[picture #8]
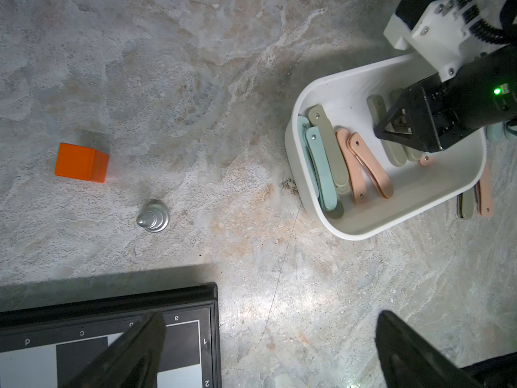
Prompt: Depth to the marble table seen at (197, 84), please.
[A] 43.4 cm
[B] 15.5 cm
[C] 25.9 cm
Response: C

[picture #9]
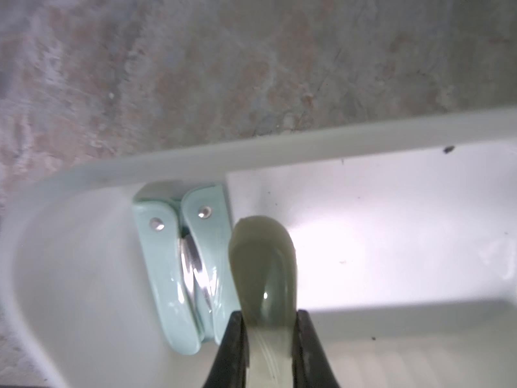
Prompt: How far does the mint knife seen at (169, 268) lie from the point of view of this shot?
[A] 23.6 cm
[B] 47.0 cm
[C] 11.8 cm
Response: C

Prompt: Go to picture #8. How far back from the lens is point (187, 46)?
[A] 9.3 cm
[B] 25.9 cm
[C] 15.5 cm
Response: B

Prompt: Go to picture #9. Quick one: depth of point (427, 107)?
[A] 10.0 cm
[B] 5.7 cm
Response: A

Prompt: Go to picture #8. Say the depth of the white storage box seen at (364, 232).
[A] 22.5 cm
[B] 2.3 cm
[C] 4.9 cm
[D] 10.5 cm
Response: A

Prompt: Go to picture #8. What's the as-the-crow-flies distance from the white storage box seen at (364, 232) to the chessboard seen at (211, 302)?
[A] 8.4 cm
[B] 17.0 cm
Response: B

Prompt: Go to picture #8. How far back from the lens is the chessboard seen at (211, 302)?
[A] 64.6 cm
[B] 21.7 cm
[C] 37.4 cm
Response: B

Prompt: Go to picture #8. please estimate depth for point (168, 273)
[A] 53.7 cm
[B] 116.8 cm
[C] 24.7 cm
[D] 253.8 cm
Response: C

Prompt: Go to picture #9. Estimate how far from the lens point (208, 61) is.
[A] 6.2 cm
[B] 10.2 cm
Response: B

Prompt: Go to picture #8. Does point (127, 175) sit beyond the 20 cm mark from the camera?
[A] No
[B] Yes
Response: B

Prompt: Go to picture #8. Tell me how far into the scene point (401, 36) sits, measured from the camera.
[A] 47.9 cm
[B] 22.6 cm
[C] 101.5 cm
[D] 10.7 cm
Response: B

